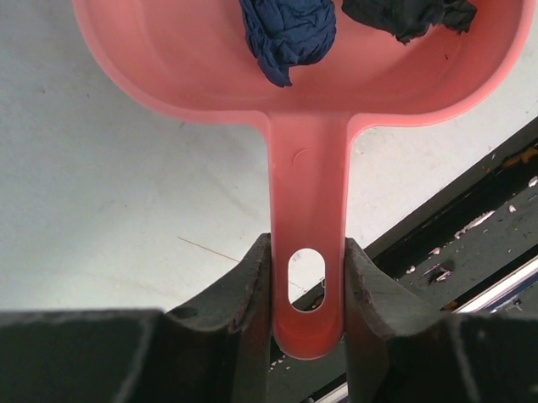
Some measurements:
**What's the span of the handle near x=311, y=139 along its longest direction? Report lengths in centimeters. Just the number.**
7.8

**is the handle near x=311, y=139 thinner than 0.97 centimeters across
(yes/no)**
No.

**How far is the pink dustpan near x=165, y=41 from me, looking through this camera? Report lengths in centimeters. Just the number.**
13.0

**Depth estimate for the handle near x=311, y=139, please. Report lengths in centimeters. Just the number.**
11.3

